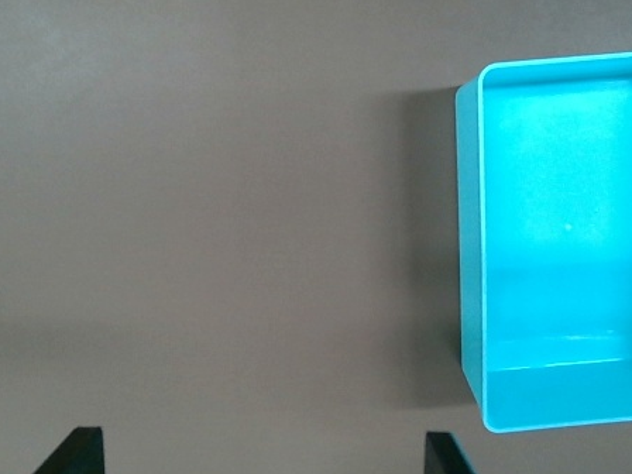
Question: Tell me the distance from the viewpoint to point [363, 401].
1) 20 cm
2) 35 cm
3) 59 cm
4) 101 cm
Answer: 3

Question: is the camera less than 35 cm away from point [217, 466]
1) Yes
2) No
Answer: 2

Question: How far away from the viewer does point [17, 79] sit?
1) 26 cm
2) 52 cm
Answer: 2

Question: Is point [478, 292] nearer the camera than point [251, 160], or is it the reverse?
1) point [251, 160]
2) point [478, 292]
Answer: 2

